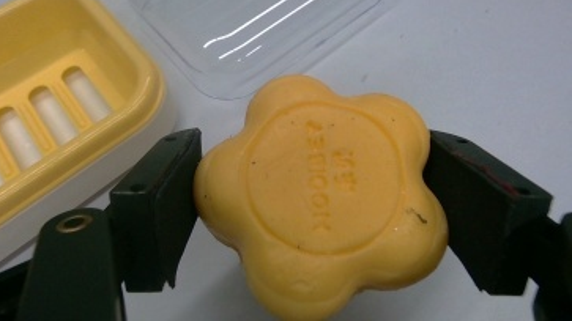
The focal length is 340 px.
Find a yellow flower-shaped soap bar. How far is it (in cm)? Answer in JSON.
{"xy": [315, 199], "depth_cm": 7.1}
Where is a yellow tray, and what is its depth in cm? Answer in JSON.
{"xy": [52, 82], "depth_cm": 16.6}
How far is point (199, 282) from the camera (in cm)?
13.2
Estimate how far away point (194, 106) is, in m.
0.17
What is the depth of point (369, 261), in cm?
6.8
